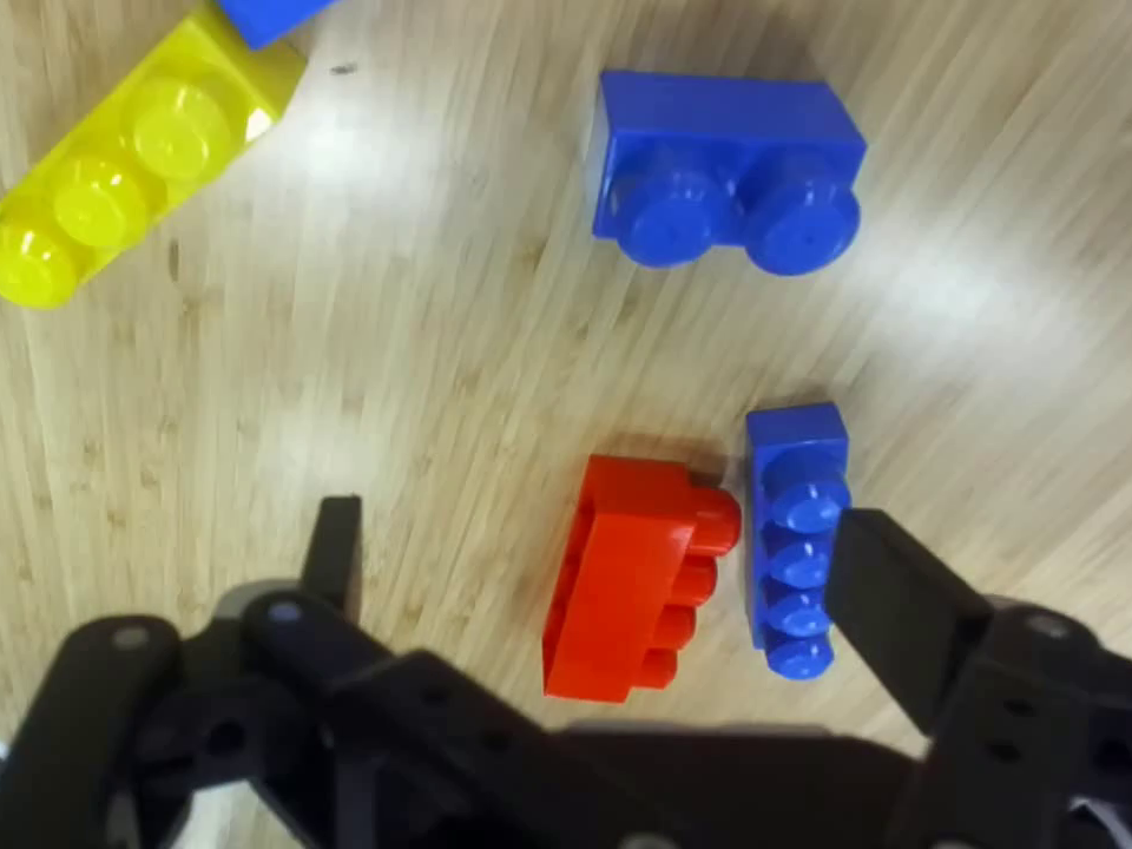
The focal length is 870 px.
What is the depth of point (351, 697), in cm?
9.1
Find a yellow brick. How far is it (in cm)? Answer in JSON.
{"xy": [139, 162], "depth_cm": 21.8}
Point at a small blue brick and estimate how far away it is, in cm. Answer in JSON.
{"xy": [730, 119], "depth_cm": 21.6}
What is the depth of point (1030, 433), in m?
0.315
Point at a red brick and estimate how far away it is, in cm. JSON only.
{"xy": [630, 577], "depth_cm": 33.5}
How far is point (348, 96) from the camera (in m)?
0.249
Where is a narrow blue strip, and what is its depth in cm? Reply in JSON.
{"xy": [796, 553], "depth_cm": 31.2}
